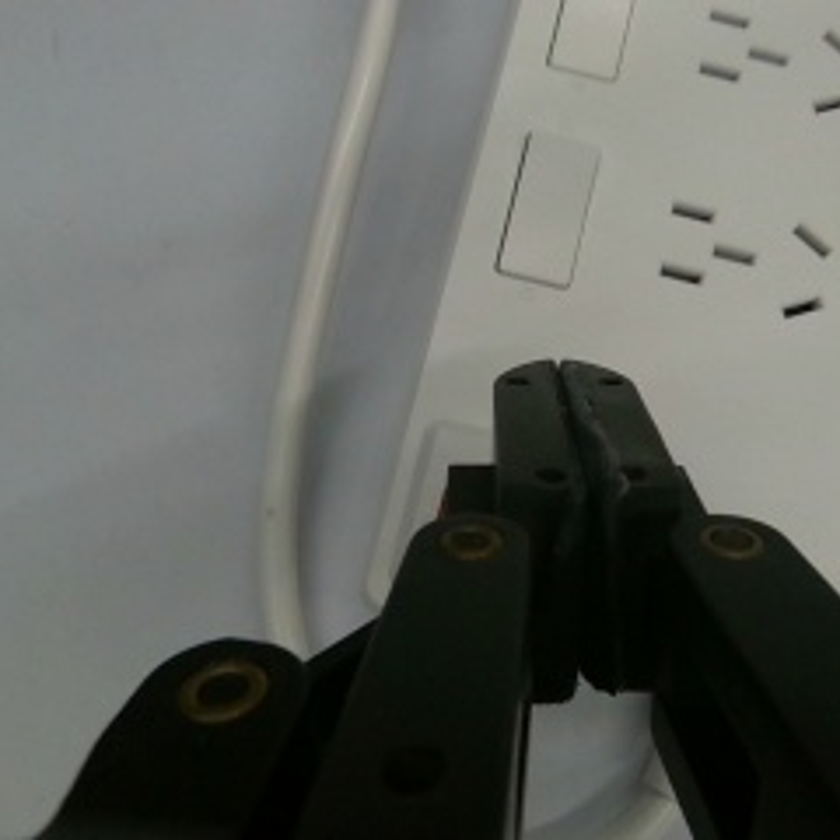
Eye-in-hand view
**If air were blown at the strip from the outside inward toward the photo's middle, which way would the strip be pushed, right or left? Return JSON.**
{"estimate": "left"}

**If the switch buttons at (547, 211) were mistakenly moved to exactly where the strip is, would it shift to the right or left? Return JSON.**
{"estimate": "right"}

